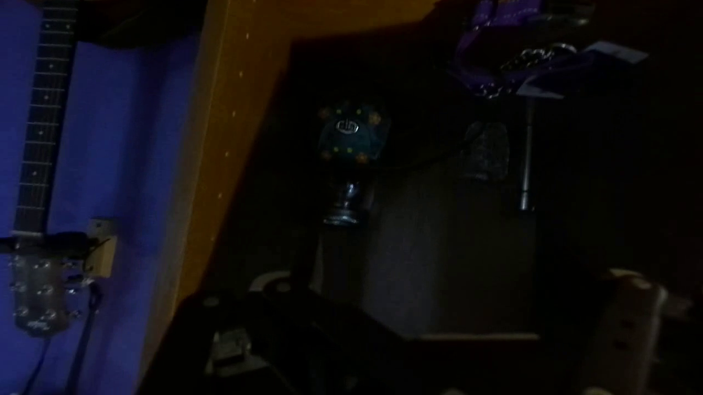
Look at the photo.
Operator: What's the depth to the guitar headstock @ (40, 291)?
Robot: about 57.3 cm
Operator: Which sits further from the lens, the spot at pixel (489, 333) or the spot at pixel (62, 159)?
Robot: the spot at pixel (62, 159)
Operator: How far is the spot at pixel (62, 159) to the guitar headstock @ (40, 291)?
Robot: about 26.3 cm
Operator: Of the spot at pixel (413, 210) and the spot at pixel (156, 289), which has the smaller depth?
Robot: the spot at pixel (156, 289)
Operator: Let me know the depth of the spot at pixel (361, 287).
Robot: about 58.8 cm
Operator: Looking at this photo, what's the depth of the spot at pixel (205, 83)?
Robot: about 27.3 cm
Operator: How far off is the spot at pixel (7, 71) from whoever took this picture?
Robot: about 70.7 cm
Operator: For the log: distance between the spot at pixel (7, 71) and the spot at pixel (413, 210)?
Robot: about 73.6 cm
